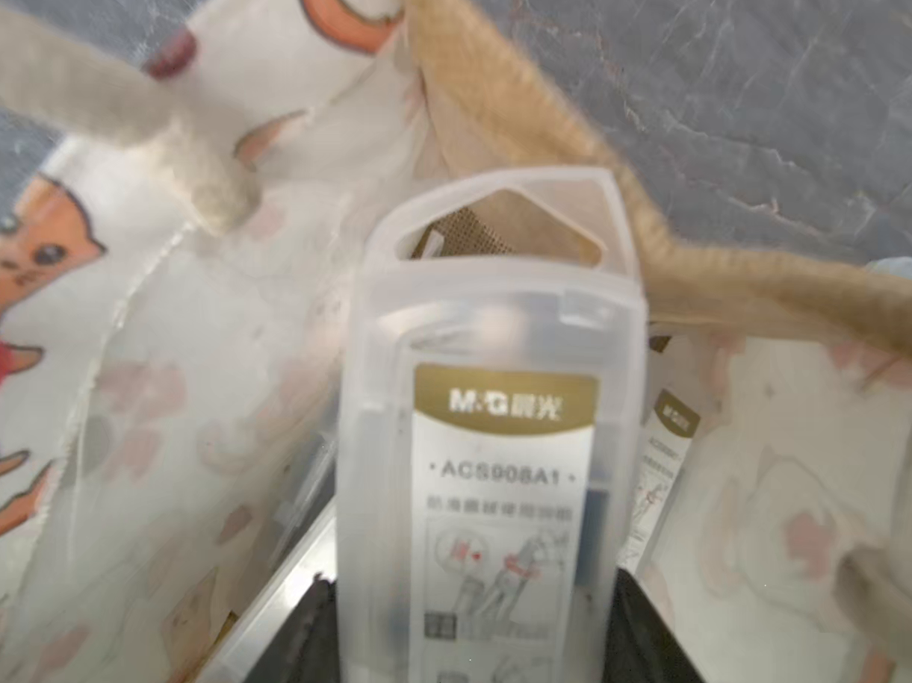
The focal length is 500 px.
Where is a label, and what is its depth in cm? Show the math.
Position in the image: (500, 425)
Edge pixels: (412, 561), (574, 571)
Span in pixels = √((574 - 412)² + (571 - 561)²) = 162 px
True span ≈ 2.2 cm
Distance = focal length · true span / span in pixels = 500 · 2.2 / 162 = 6.8 cm
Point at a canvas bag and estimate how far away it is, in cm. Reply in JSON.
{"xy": [7, 672], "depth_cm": 10.2}
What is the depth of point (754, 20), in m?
0.21
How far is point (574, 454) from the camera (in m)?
0.07
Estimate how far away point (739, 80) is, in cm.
21.4
